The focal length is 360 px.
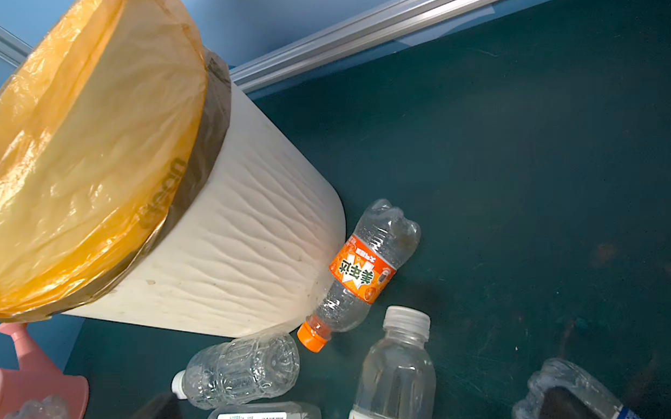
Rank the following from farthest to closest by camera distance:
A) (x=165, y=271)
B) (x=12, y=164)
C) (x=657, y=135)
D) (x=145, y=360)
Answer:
(x=145, y=360), (x=657, y=135), (x=165, y=271), (x=12, y=164)

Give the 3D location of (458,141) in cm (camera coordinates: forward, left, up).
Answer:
(40.7, -13.9, 7.3)

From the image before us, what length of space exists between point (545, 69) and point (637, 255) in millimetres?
204

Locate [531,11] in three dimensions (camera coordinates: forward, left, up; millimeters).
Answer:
(421, -233, 221)

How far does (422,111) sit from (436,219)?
14.2 centimetres

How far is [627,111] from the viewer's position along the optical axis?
1.048 feet

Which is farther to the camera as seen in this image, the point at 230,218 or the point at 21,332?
the point at 21,332

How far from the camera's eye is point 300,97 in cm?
61.2

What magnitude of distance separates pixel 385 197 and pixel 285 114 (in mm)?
265

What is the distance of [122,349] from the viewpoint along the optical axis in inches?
23.94

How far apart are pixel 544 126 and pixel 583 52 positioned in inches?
3.46

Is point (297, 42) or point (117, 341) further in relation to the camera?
point (117, 341)

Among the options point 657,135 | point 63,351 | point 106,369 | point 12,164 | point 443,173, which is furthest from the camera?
point 63,351

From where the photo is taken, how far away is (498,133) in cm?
38.3

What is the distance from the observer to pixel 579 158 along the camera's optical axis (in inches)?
12.90

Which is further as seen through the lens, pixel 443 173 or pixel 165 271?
pixel 443 173

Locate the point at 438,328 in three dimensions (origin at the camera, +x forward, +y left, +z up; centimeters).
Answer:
(34.0, -9.7, -10.3)

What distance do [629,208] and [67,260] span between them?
409 millimetres

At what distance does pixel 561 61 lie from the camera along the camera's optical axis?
374 millimetres

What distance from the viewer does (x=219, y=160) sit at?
0.907ft

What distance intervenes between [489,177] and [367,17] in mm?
243

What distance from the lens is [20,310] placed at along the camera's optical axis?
249mm

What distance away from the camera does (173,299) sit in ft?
0.982
